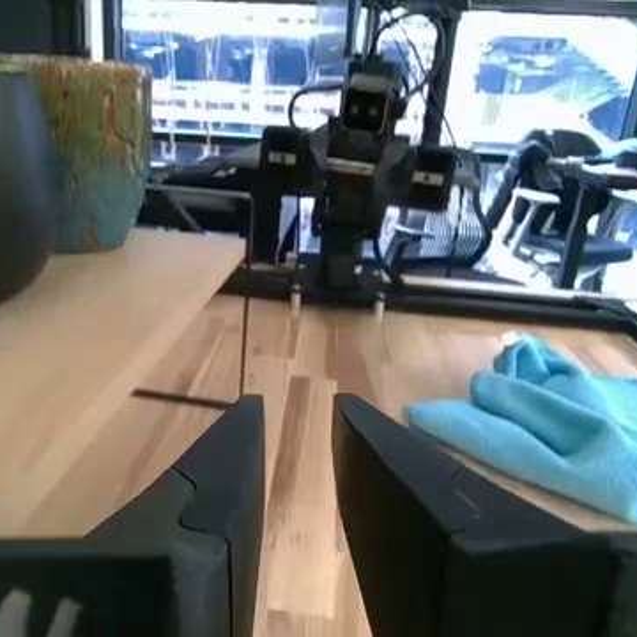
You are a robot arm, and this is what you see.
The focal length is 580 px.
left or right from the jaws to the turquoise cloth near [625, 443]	right
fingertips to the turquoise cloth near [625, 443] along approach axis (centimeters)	24
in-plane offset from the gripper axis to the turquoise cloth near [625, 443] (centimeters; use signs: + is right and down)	25, 16
